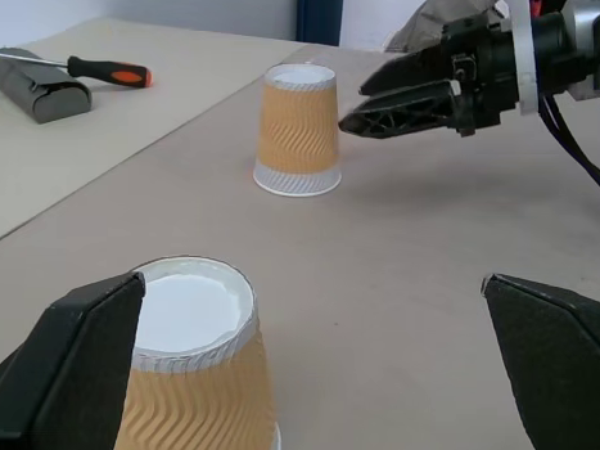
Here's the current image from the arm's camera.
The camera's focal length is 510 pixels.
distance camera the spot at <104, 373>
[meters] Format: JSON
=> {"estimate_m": 0.076}
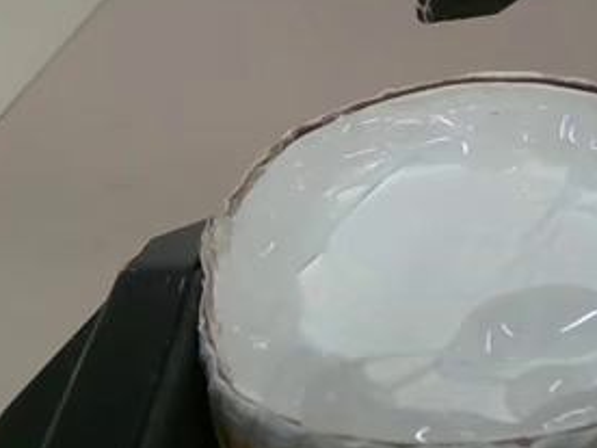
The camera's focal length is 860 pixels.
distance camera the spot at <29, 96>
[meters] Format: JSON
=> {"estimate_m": 0.438}
